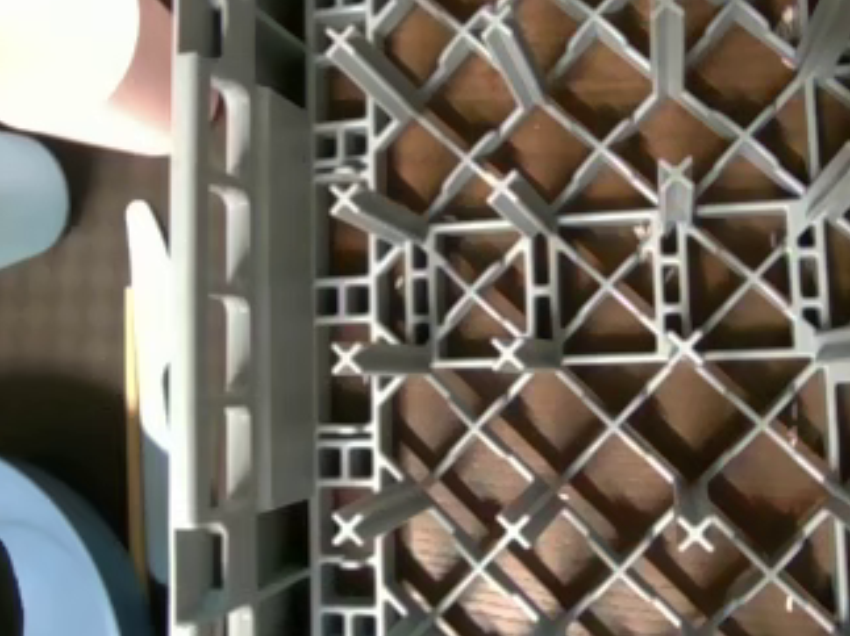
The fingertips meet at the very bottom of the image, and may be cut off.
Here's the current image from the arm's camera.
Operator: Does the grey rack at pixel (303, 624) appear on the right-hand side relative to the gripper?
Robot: no
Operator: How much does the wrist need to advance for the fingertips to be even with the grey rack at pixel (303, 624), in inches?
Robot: 7.5
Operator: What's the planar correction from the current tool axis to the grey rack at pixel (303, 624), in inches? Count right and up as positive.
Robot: (-2.6, -7.8)
